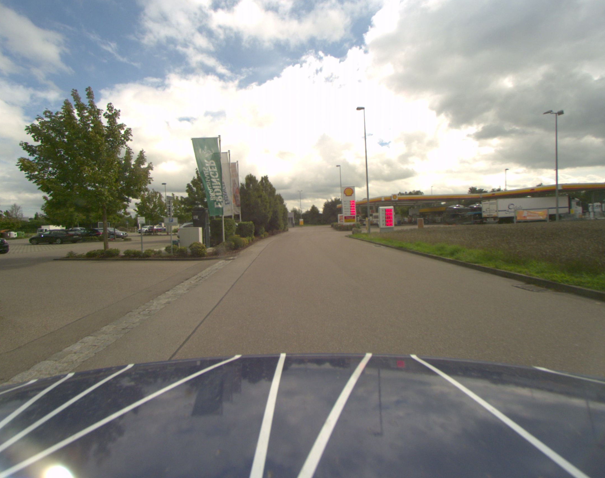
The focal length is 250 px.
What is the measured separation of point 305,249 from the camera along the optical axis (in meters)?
15.3

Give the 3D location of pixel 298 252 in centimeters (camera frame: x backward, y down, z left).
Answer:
(-1383, 73, 32)

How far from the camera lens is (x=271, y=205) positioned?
28.9 metres

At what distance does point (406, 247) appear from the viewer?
43.1 feet

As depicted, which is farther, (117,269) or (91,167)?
(91,167)

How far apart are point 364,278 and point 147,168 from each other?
45.8 feet

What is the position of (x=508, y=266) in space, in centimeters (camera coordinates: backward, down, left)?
(-792, 78, -592)

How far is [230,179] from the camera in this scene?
676 inches

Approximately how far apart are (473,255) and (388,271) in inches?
133

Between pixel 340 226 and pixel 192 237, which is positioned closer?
pixel 192 237

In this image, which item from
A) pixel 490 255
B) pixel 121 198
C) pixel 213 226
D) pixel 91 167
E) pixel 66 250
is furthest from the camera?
pixel 66 250

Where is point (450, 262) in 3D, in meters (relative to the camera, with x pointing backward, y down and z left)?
(-9.33, 0.82, -5.11)

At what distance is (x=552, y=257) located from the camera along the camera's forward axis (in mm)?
7803

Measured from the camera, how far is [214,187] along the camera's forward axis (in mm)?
13940

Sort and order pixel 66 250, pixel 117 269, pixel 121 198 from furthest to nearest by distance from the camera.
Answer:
1. pixel 66 250
2. pixel 121 198
3. pixel 117 269

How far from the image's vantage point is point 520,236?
1238cm

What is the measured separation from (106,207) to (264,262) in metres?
8.50

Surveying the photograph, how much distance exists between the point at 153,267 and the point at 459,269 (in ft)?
36.2

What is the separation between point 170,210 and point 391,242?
32.9 meters

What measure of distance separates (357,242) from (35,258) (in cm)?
1966

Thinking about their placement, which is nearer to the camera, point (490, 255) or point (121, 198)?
point (490, 255)

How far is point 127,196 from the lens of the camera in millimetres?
12359

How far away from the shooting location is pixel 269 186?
30.1m
